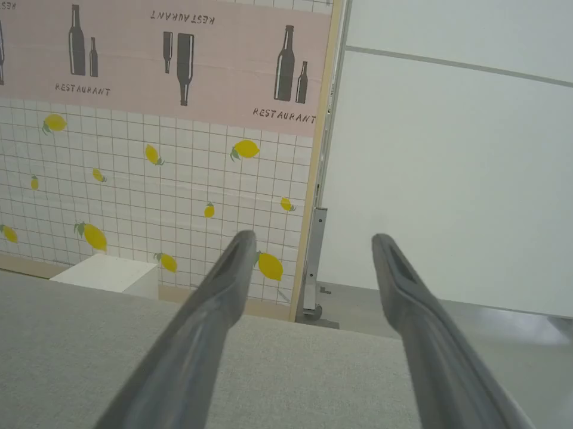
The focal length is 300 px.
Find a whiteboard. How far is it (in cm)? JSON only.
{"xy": [503, 168], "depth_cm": 101.2}
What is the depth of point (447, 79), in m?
0.96
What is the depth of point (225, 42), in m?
0.79
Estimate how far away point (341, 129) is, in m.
1.01
